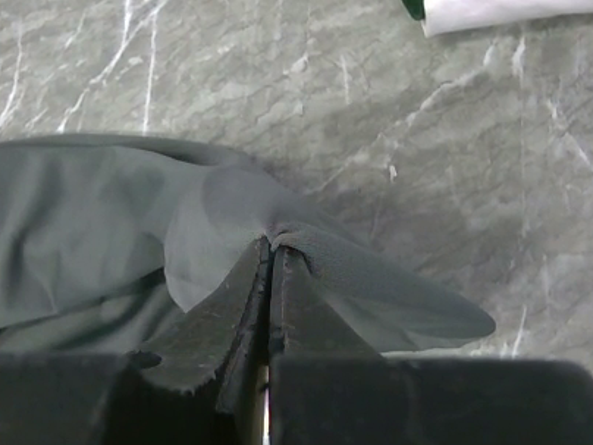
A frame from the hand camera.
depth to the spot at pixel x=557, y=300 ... 30.5 centimetres
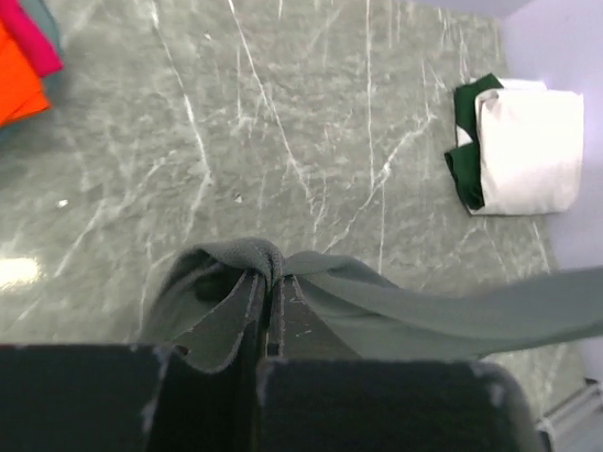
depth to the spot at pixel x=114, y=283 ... 40.3 centimetres
